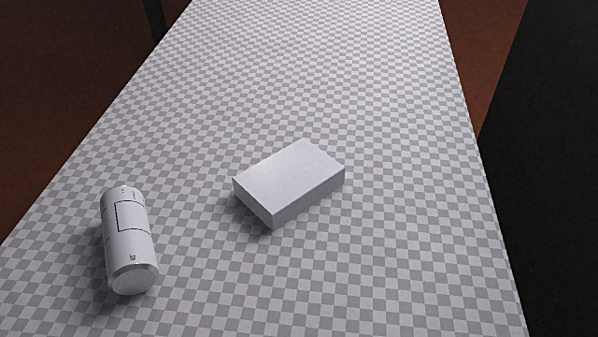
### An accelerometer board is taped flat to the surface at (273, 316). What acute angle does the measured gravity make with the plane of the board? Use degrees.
Approx. 90°.

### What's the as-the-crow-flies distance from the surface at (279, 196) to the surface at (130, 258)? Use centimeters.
Approx. 19.0cm.

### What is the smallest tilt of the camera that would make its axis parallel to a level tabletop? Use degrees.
Approx. 44°.

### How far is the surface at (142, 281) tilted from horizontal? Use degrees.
Approx. 90°.

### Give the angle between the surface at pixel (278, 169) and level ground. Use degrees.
Approx. 0°.

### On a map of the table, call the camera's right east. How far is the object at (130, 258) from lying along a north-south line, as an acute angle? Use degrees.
Approx. 22°.

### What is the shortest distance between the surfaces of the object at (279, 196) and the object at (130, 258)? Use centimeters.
Approx. 11.6cm.

